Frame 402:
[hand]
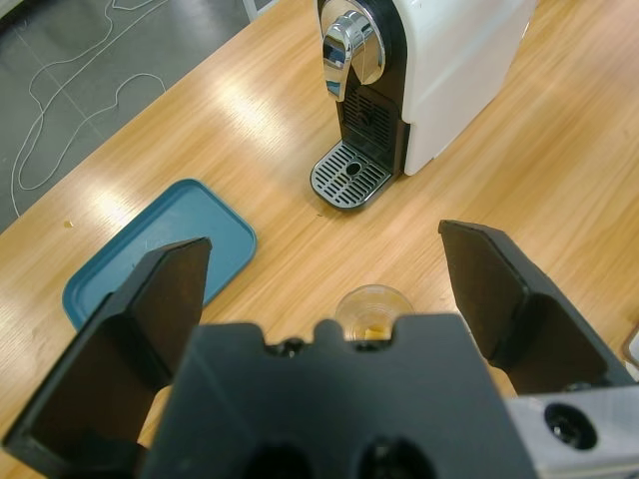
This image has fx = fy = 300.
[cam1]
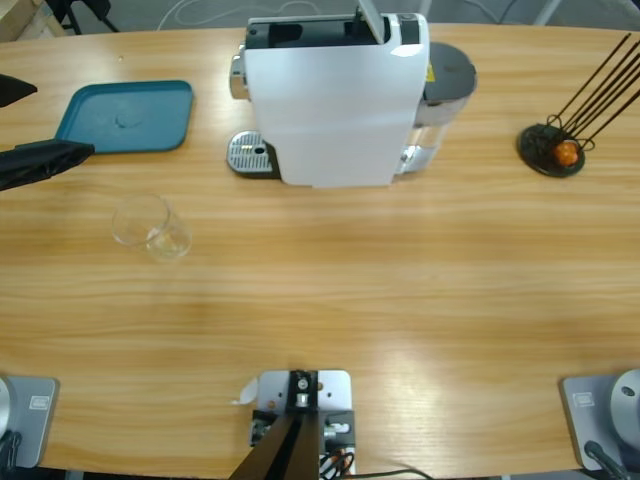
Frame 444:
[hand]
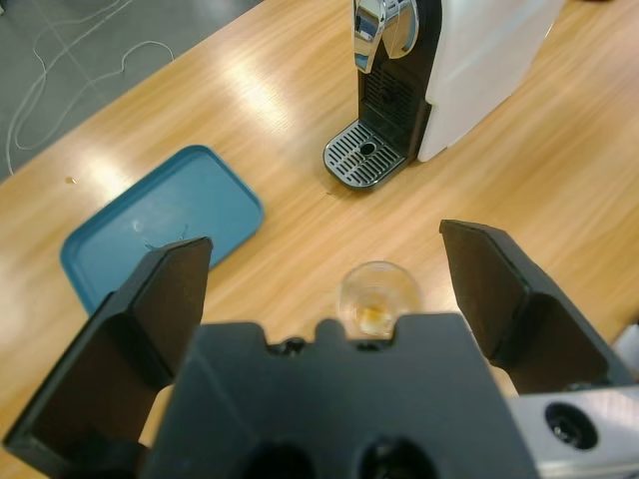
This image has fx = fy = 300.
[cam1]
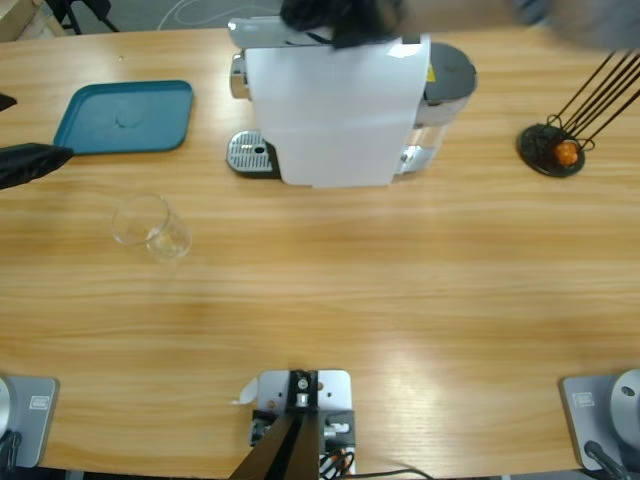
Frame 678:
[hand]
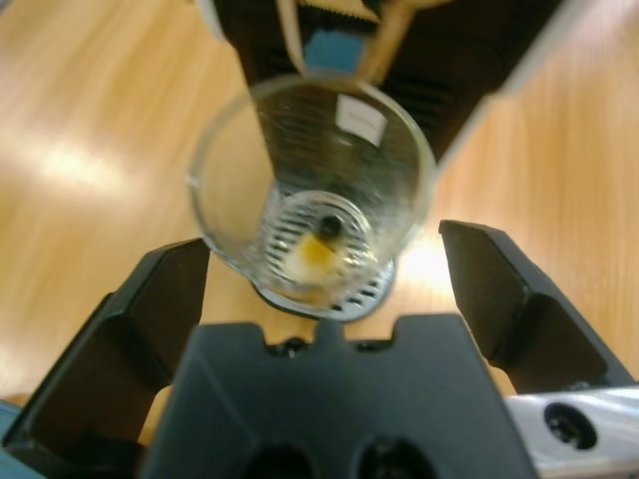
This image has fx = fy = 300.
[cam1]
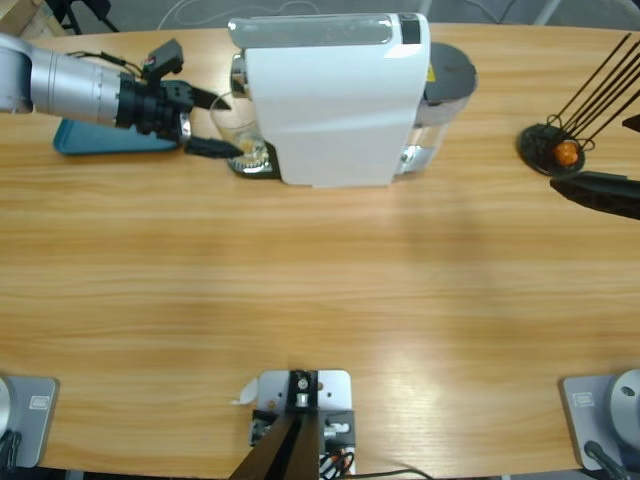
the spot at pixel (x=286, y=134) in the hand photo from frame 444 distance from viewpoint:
41.2 cm.
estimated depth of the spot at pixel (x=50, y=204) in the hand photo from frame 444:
41.5 cm.
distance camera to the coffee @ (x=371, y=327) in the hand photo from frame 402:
32.0 cm.
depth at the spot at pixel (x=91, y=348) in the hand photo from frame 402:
6.4 cm.
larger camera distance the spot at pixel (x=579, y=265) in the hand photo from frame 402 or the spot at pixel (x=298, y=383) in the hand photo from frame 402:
The spot at pixel (x=579, y=265) in the hand photo from frame 402.
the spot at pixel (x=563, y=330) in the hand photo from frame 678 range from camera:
6.7 cm.
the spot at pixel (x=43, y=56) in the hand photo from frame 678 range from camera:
24.1 cm.
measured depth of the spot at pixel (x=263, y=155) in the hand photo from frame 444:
40.4 cm.
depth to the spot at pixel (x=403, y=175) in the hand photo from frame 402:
37.5 cm.
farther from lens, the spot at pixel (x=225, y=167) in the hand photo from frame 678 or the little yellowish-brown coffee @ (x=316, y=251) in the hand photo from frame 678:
The little yellowish-brown coffee @ (x=316, y=251) in the hand photo from frame 678.
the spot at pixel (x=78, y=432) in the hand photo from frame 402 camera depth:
5.9 cm.
